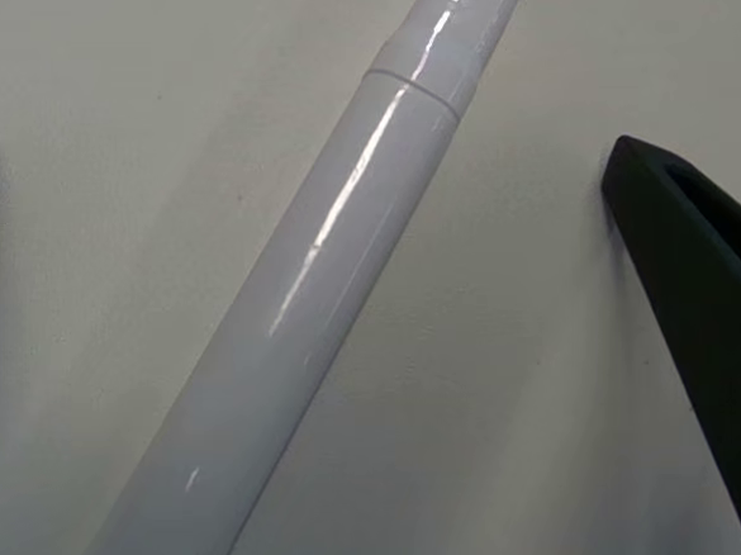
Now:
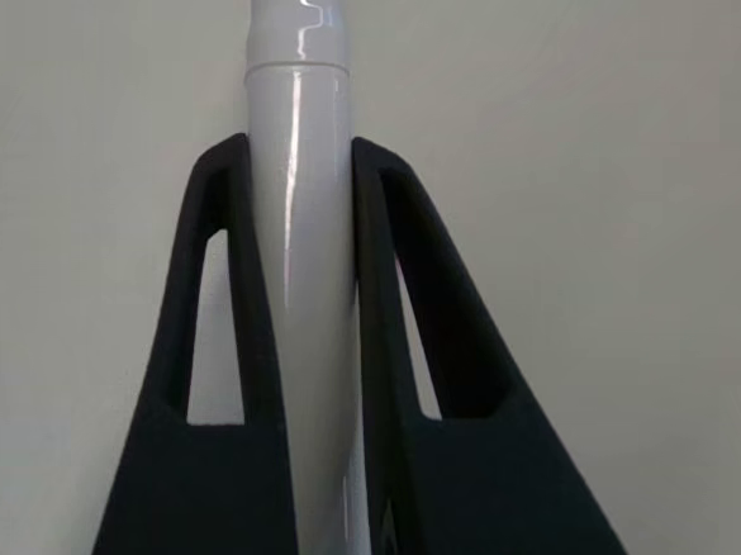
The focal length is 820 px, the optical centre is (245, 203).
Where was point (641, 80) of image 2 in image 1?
out of view
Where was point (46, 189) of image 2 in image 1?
[22, 130]
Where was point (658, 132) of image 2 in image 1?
out of view
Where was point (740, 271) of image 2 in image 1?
out of view
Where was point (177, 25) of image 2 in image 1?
out of view
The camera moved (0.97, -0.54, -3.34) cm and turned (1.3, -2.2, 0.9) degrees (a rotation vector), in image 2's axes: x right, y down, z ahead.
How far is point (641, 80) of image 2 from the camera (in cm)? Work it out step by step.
Match in image 1: out of view, so can't triangulate
Depth ~ 17.1 cm
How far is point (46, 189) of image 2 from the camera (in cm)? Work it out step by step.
Match in image 1: (22, 130)
Lens distortion: small
With the camera's turn undone = (22, 130) rotated by (-1.3, 2.2, -0.9) degrees = (55, 153)
Disparity in y = 153 - 189 = -36 px
Pixels from centre = 153 - 203 = -50 px
Depth = (focal length * move down - pixels from centre * move ahead) / disparity = (820 * (-0.54) - (-50) * (-3.34)) / (-36) = (-442.8 - 167) / (-36) = -609.8 / (-36) = 16.9 cm
